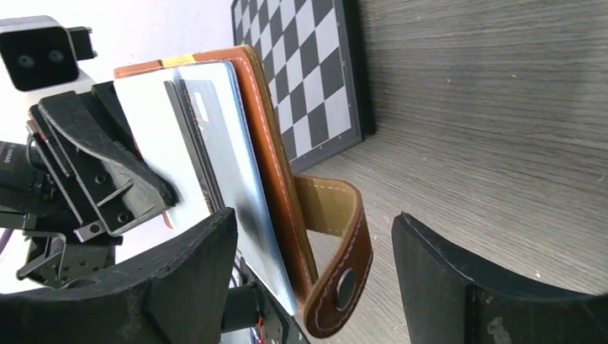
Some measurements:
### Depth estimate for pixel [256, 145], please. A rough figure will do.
~0.12 metres

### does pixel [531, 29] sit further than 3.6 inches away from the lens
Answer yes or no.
Yes

